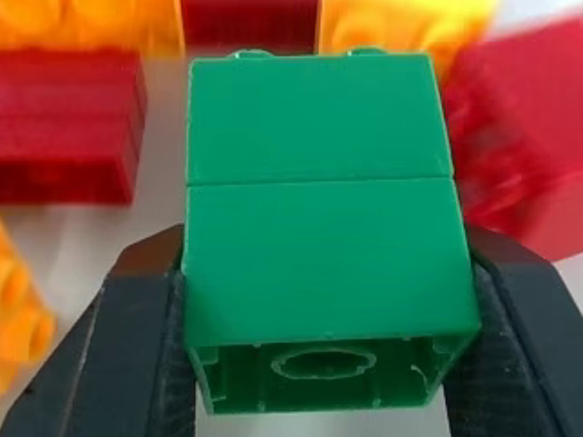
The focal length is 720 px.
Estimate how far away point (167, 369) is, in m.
0.07
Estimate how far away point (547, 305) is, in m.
0.07
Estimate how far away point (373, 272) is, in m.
0.08
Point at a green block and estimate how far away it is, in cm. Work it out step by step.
Pixel: (355, 115)
Opposite edges: (188, 120), (440, 111)
Span in the image = √((440 - 188)² + (120 - 111)²) = 252 px
True span ≈ 3.2 cm
Depth = focal length × true span / span in the image = 720 × 3.2 / 252 = 9.1 cm
